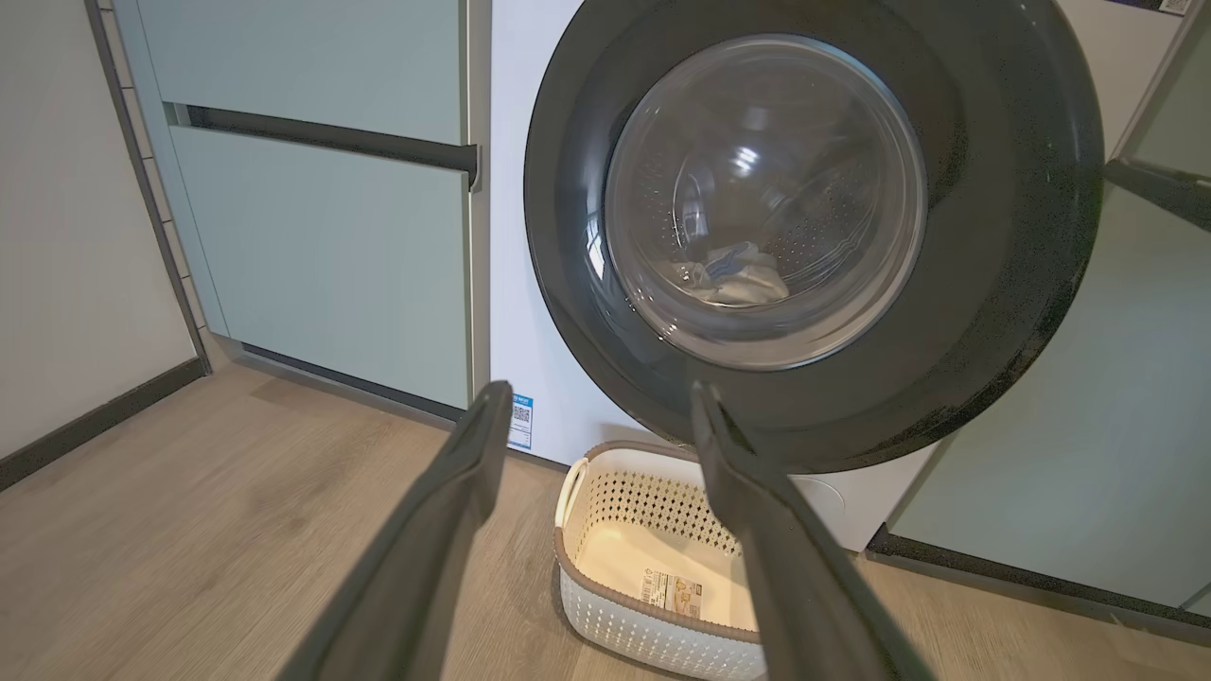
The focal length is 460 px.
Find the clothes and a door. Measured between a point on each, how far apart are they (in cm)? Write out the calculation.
Clothes: pixel (733, 276), depth ≈ 53.0 cm
Door: pixel (1003, 237), depth ≈ 29.6 cm
Offset in the image plane ≈ 11.5 cm
Depth offset = 53.0 − 29.6 = 23.4 cm
Distance = √(offset in the image plane² + depth offset²) = √(11.5² + 23.4²) = 26.1 cm
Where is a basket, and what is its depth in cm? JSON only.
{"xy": [652, 567], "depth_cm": 64.5}
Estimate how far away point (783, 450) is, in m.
0.450
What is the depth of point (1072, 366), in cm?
46.9
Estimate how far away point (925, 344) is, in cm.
34.9
